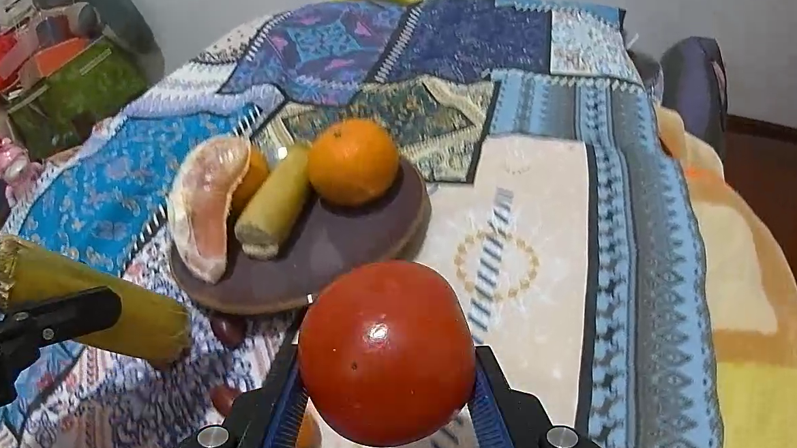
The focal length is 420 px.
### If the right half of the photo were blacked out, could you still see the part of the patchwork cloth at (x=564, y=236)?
no

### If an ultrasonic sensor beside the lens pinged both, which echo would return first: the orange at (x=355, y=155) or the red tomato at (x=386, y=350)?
the red tomato

